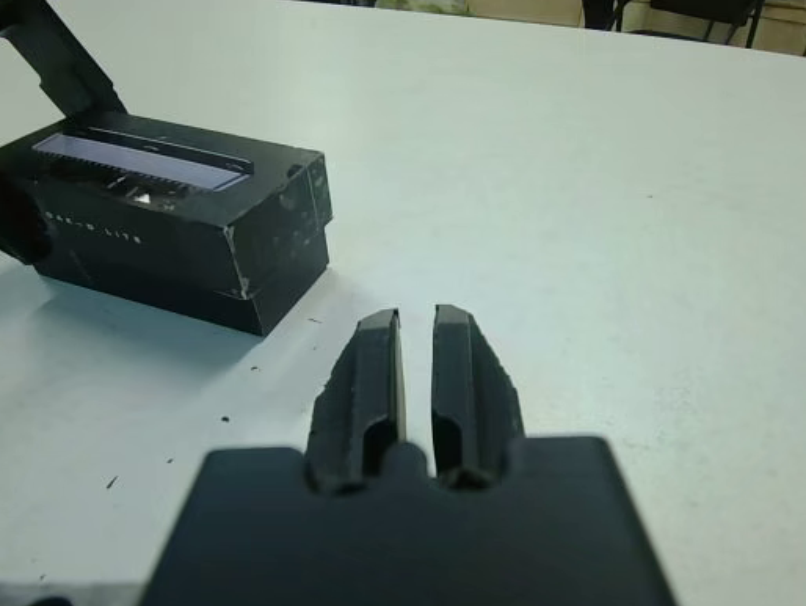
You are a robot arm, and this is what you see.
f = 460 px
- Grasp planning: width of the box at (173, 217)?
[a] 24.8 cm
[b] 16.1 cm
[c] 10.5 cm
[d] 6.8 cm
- d
